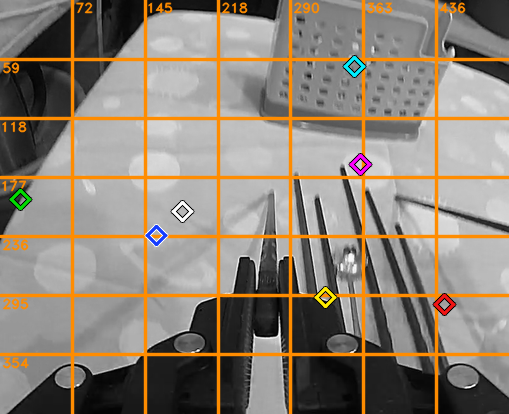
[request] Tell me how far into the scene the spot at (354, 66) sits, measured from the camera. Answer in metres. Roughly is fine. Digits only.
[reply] 0.34
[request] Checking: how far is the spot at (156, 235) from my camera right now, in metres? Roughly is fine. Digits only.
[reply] 0.29
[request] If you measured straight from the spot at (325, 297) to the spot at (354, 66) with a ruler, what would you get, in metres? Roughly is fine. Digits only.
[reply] 0.21
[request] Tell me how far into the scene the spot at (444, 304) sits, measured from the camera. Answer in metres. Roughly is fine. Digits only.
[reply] 0.29
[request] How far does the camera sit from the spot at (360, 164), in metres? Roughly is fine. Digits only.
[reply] 0.38
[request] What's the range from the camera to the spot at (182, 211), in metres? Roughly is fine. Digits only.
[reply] 0.31
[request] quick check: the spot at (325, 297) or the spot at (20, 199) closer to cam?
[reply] spot at (325, 297)
